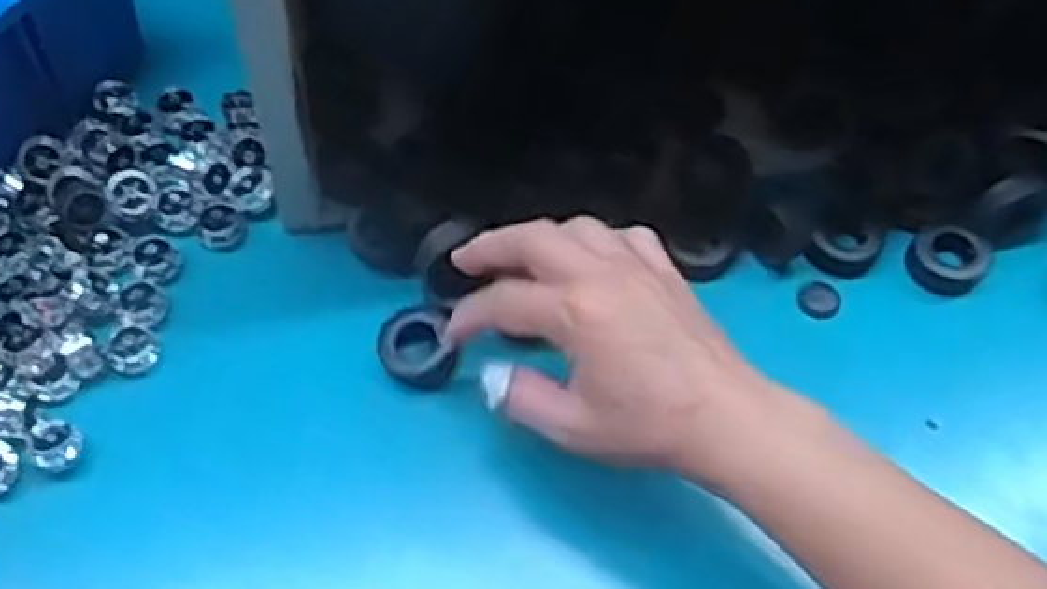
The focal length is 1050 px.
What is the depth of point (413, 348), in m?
0.503
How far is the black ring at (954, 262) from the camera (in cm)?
52.0
